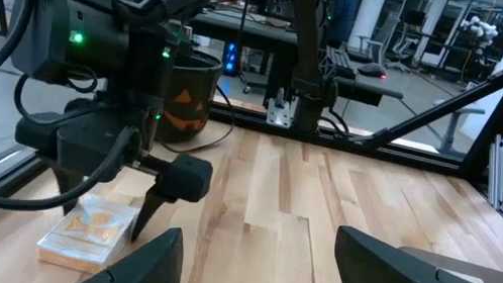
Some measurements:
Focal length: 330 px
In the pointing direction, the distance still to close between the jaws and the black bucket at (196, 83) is 43.1 centimetres.
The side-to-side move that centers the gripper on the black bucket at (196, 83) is 6.7 centimetres left.
